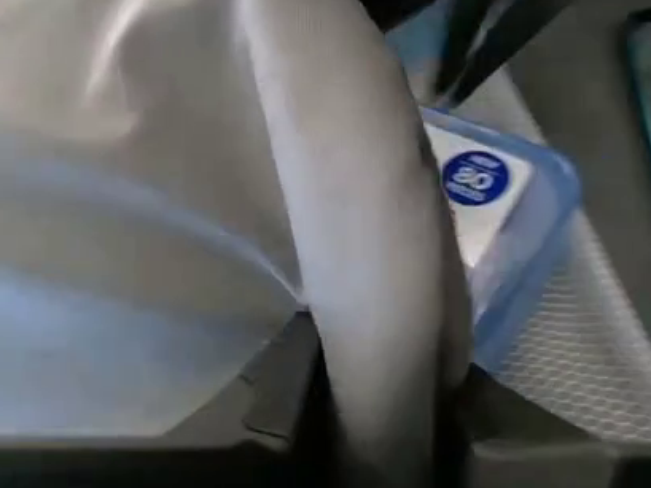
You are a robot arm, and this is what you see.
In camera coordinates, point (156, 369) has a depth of 0.145 meters.
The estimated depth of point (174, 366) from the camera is 0.144 meters.
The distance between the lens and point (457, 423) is 0.064 meters.
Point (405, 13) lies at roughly 0.152 meters from the camera.
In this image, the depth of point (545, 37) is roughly 0.306 meters.
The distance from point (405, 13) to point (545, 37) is 0.193 meters.
